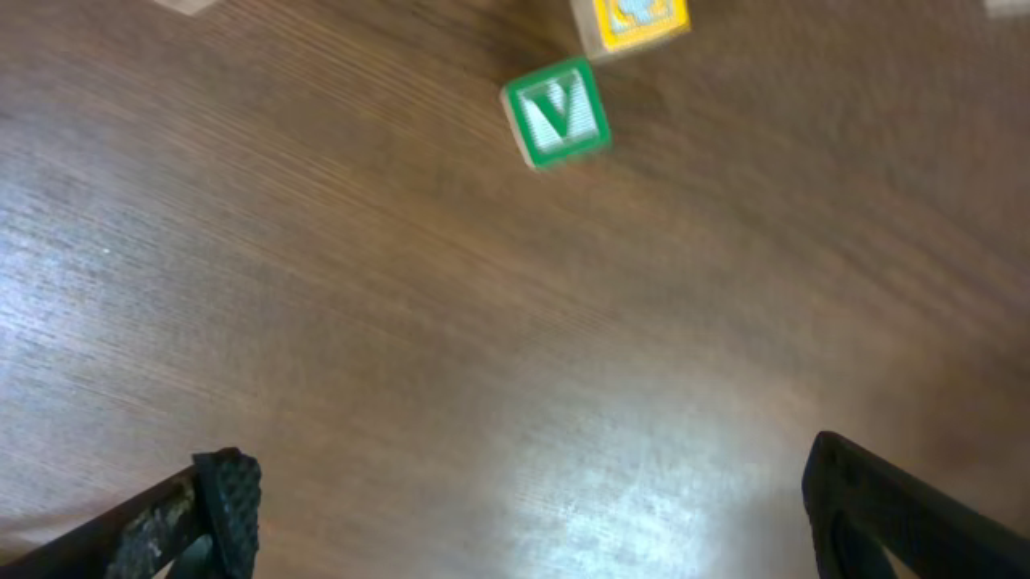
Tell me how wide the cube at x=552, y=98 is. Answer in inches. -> About 1.3 inches.
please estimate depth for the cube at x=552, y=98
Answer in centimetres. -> Roughly 18.0 centimetres from the viewpoint.
